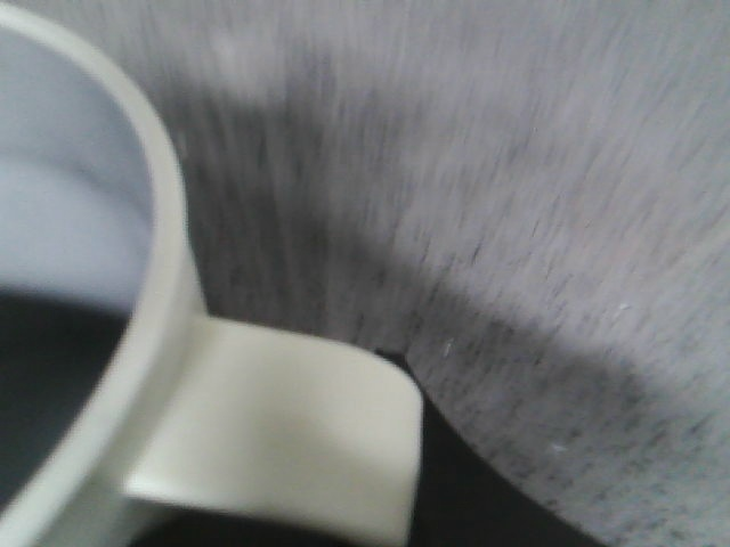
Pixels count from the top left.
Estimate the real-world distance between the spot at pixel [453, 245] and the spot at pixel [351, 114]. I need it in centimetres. 5.7 centimeters
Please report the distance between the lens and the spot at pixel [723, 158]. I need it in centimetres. 18.5 centimeters
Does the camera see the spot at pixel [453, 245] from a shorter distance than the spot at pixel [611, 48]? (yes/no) yes
